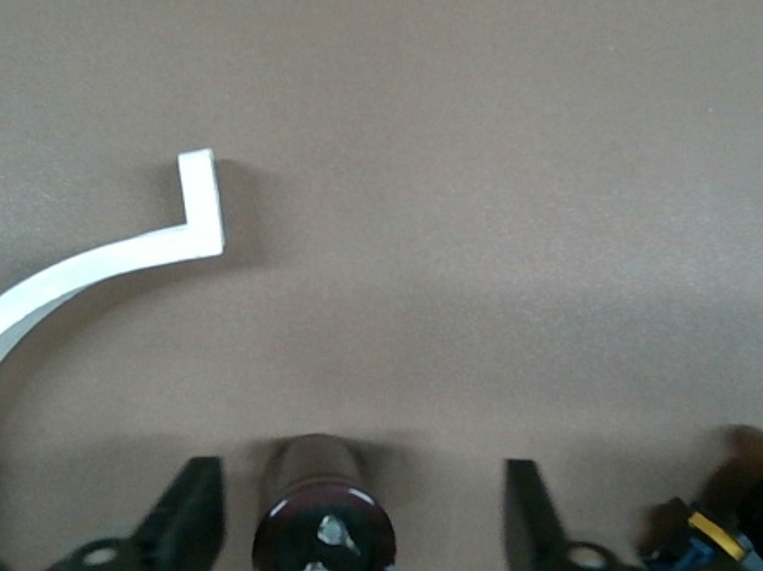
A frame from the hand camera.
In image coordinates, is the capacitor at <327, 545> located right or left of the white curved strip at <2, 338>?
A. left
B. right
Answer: B. right
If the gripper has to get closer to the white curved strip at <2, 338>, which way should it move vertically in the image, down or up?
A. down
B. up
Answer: B. up
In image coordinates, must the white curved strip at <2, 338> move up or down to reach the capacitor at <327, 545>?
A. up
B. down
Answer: B. down
